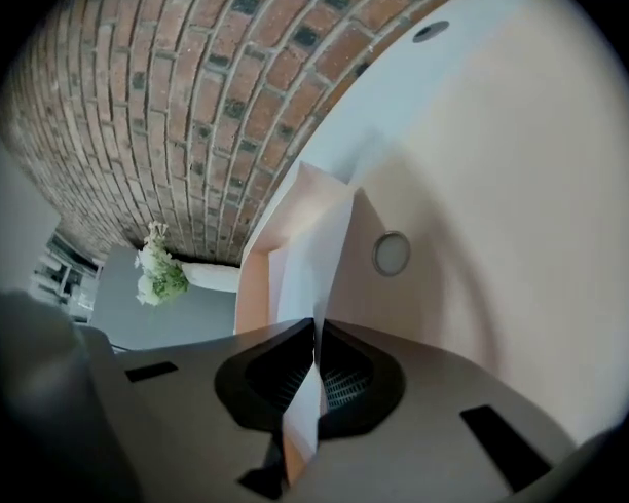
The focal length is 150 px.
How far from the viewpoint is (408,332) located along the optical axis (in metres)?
0.08

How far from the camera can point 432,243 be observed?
75 millimetres

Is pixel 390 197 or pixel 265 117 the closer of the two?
pixel 390 197

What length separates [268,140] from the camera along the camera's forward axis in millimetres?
293

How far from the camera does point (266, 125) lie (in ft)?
0.86

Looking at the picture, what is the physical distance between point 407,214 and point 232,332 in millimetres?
908

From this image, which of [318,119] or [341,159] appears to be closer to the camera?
[341,159]

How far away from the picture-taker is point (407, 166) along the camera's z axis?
9.4cm

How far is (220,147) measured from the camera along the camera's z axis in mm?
289

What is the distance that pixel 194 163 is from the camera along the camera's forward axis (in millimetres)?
313

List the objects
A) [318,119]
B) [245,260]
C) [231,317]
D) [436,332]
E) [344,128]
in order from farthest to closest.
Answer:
[231,317] → [318,119] → [245,260] → [344,128] → [436,332]

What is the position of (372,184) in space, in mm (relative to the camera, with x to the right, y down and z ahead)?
(50, -57, 121)

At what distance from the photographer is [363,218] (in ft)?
0.41

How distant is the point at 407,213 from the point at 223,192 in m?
0.50

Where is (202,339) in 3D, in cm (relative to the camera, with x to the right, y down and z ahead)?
(-54.4, 43.6, 61.5)

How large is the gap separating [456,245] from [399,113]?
0.13m

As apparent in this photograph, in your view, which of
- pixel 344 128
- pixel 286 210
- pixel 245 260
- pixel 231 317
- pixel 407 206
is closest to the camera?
pixel 407 206

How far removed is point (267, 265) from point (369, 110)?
262mm

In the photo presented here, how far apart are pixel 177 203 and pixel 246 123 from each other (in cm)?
39.5

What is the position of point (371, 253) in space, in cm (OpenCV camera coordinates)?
(4.2, 0.1, 11.1)

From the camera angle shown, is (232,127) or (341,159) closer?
(341,159)

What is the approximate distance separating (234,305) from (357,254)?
2.814 feet

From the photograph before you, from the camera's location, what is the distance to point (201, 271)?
36.5 cm
